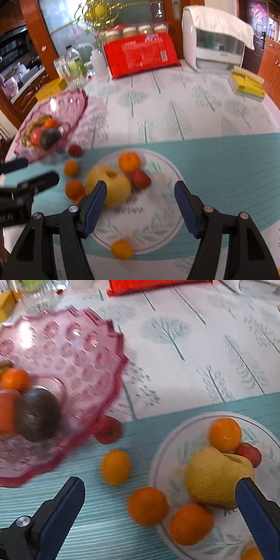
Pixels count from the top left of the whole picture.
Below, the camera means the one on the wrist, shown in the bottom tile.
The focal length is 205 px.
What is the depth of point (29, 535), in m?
0.06
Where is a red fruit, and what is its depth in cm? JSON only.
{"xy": [109, 429], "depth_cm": 22.1}
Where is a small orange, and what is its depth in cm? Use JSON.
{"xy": [15, 379], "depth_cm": 22.6}
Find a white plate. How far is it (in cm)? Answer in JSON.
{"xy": [275, 465], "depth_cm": 24.3}
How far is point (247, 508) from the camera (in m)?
0.09
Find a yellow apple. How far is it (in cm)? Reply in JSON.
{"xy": [215, 476], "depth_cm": 16.9}
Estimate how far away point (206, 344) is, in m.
0.34
